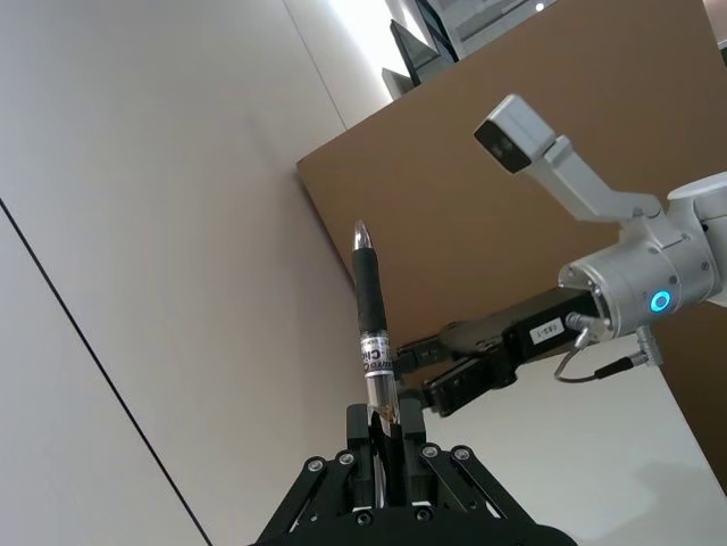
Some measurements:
Question: Can you see whether the spot at <282, 155> or the spot at <629, 486> is farther from the camera?
Answer: spot at <282, 155>

Question: Can you see whether the spot at <456, 47> or the spot at <432, 188> is farther from the camera?
Answer: spot at <456, 47>

Question: Can you see whether the spot at <116, 166> or the spot at <217, 239> is farther from the camera?
Answer: spot at <217, 239>

